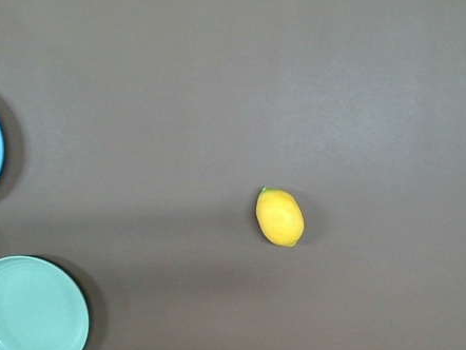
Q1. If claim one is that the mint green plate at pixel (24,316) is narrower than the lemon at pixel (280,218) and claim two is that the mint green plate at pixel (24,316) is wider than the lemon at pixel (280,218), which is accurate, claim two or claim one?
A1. claim two

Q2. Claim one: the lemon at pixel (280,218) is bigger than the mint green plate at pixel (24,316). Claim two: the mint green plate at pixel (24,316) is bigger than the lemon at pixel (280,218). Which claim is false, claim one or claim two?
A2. claim one

